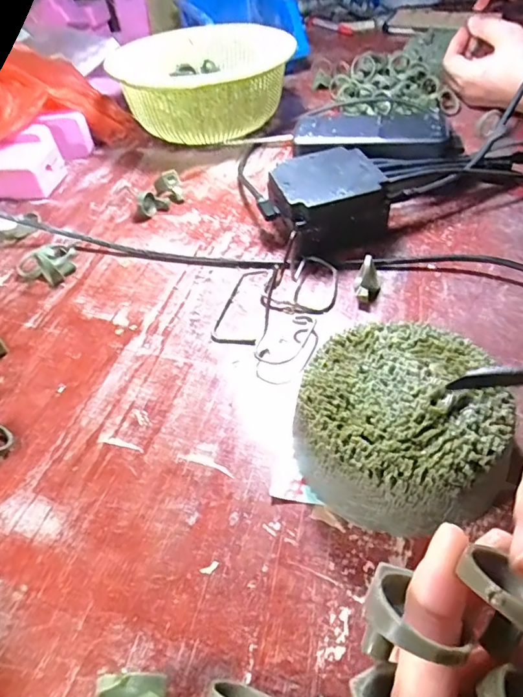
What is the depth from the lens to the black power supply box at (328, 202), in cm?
39.0
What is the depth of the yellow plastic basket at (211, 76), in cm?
54.5
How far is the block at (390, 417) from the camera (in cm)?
25.1
